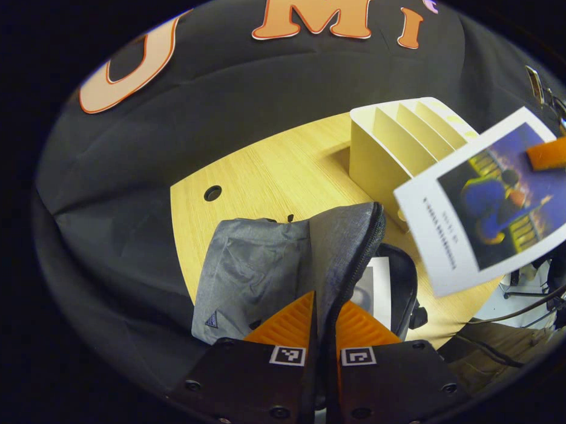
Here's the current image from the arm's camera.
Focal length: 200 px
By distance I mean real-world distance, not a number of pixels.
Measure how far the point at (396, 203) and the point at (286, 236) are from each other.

23.0 centimetres

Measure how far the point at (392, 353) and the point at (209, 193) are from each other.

55.0 centimetres

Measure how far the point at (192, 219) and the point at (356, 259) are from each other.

47.4 centimetres

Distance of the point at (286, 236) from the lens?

36.9 centimetres

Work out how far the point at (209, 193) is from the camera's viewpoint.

52.1 centimetres

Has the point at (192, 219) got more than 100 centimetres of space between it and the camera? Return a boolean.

false

